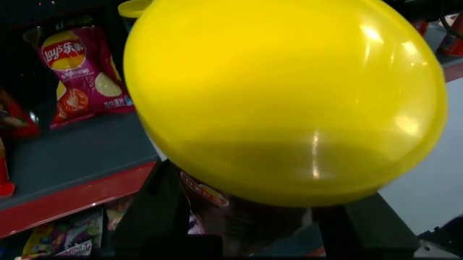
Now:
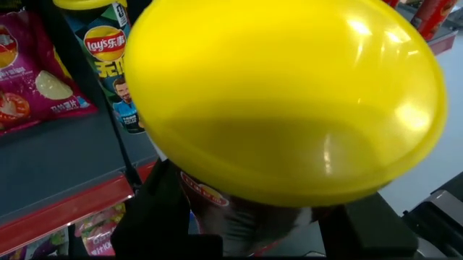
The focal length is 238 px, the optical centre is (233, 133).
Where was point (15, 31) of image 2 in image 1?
[85, 41]
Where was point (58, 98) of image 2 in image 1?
[110, 95]
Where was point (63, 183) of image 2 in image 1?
[107, 163]
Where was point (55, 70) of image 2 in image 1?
[110, 73]
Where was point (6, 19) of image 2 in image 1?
[80, 32]
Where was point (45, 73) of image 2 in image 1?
[102, 74]
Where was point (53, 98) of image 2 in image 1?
[107, 95]
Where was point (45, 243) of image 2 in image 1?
[82, 233]
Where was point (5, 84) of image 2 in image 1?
[73, 81]
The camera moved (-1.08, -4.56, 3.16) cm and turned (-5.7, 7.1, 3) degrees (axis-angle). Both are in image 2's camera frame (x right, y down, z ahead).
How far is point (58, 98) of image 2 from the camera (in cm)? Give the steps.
Match in image 1: (110, 95)
Lens distortion: small
With the camera's turn undone = (110, 95) rotated by (5.7, -7.1, -3) degrees = (64, 74)
Parallax in y = 74 − 98 = -24 px
Pixels from centre = 74 − 133 = -59 px
Depth = (focal length × move down − pixels from centre × move ahead) ÷ parallax = (238 × (-4.56) − (-59) × 3.16) ÷ (-24) = (-1085.28 − (-186.44)) ÷ (-24) = -898.84 ÷ (-24) = 37.5 cm
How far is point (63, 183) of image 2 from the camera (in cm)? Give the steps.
Match in image 1: (107, 163)
Lens distortion: small
With the camera's turn undone = (107, 163) rotated by (5.7, -7.1, -3) degrees = (69, 148)
Parallax in y = 148 − 183 = -35 px
Pixels from centre = 148 − 133 = 15 px
Depth = (focal length × move down − pixels from centre × move ahead) ÷ parallax = (238 × (-4.56) − 15 × 3.16) ÷ (-35) = (-1085.28 − 47.4) ÷ (-35) = -1132.68 ÷ (-35) = 32.4 cm
